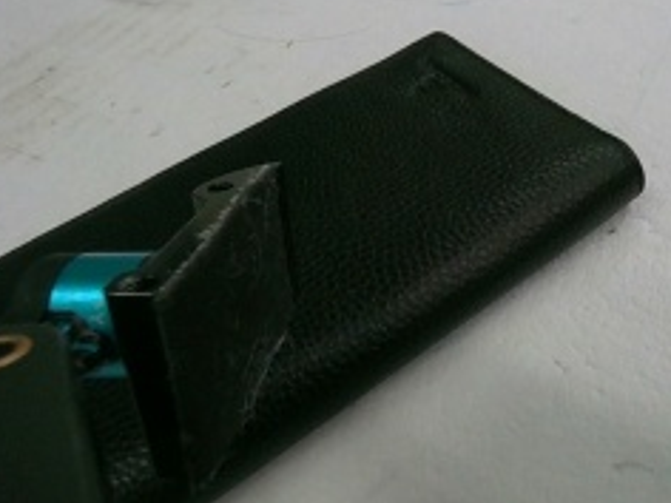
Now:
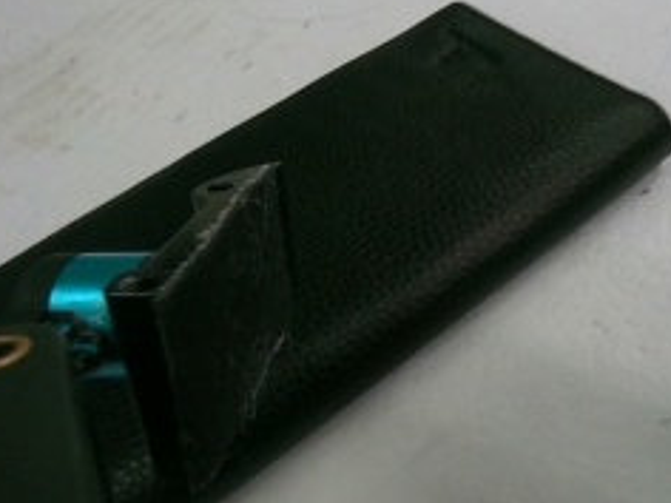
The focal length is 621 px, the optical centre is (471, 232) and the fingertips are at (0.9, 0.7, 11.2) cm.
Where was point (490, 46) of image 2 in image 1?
[467, 78]
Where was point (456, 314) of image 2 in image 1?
[423, 344]
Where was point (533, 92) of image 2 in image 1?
[506, 127]
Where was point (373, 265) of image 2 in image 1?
[337, 297]
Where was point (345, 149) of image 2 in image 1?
[317, 175]
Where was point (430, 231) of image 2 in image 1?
[396, 264]
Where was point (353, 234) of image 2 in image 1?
[319, 264]
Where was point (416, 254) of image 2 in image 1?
[381, 287]
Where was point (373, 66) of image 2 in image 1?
[352, 92]
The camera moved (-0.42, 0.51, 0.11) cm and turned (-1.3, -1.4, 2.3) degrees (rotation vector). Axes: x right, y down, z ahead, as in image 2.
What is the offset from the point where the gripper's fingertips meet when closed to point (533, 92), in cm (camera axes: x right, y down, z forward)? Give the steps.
In image 1: (506, 127)
Lens distortion: small
Corrected for the turn = (506, 127) rotated by (1.3, 1.4, -2.3) degrees = (517, 111)
Shift in y = 111 - 92 = 19 px
Pixels from centre = 111 - 232 = -121 px
Depth = (focal length × move down - pixels from centre × move ahead) / shift = (621 × 0.51 - (-121) × 0.11) / 19 = (316.71 - (-13.31)) / 19 = 330.02 / 19 = 17.4 cm
Right of the camera = (x - centre x) × depth / focal length = (533 - 471) × 17.4 / 621 = 1.7 cm
Down from the camera = (y - centre y) × depth / focal length = (92 - 232) × 17.4 / 621 = -3.9 cm
Offset = (right, down, depth) - fingertips = (1.7, -3.9, 17.4) - (0.9, 0.7, 11.2) = (0.8, -4.6, 6.2) cm
If I closed now, would that point be between the fingertips? no
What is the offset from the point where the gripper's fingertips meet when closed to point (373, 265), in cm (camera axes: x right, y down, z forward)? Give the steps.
In image 1: (337, 297)
Lens distortion: small
Corrected for the turn = (337, 297) rotated by (1.3, 1.4, -2.3) degrees = (355, 287)
Shift in y = 287 - 265 = 22 px
Pixels from centre = 287 - 232 = 55 px
Depth = (focal length × move down - pixels from centre × move ahead) / shift = (621 × 0.51 - 55 × 0.11) / 22 = (316.71 - 6.05) / 22 = 310.66 / 22 = 14.1 cm
Right of the camera = (x - centre x) × depth / focal length = (373 - 471) × 14.1 / 621 = -2.2 cm
Down from the camera = (y - centre y) × depth / focal length = (265 - 232) × 14.1 / 621 = 0.7 cm
Offset = (right, down, depth) - fingertips = (-2.2, 0.7, 14.1) - (0.9, 0.7, 11.2) = (-3.1, 0.0, 2.9) cm
If I closed now, would that point be between the fingertips? no
